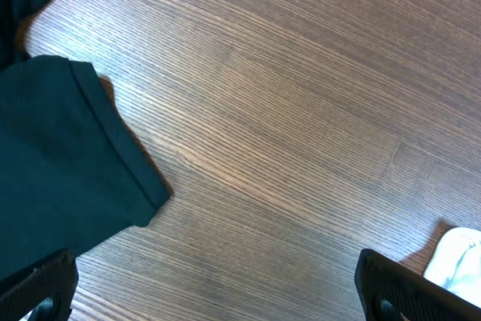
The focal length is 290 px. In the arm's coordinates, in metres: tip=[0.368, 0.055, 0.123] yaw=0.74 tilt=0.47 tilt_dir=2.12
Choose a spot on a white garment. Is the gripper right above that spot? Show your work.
White garment: at (464, 268)
Where the gripper would land: (200, 203)
Error right in the image ≈ 0.236 m
Error up in the image ≈ -0.061 m
Image right, in the arm's axes = (cos(yaw), sin(yaw)) = (cos(0.74), sin(0.74)) = (0.738, 0.674)
Image up, in the arm's axes = (-sin(yaw), cos(yaw)) = (-0.674, 0.738)
Move = error right × image right + error up × image up = 0.236 × (0.738, 0.674) + (-0.061) × (-0.674, 0.738) = (0.215, 0.114) m
New position = tip + move = (0.368, 0.055) + (0.215, 0.114) = (0.583, 0.169) m
Distance to move = √(0.215² + 0.114²) = 0.243 m
Lined up (within 0.02 m)? 0.243 ≥ 0.02, so no
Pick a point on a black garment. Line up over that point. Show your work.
Black garment: at (46, 181)
Where the gripper would land: (200, 203)
Error right in the image ≈ -0.113 m
Error up in the image ≈ 0.019 m
Image right, in the arm's axes = (cos(yaw), sin(yaw)) = (cos(0.74), sin(0.74)) = (0.738, 0.674)
Image up, in the arm's axes = (-sin(yaw), cos(yaw)) = (-0.674, 0.738)
Move = error right × image right + error up × image up = -0.113 × (0.738, 0.674) + 0.019 × (-0.674, 0.738) = (-0.096, -0.062) m
New position = tip + move = (0.368, 0.055) + (-0.096, -0.062) = (0.272, -0.007) m
Distance to move = √((-0.096)² + (-0.062)²) = 0.114 m
Lined up already (within 0.02 m)? 0.114 ≥ 0.02, so no
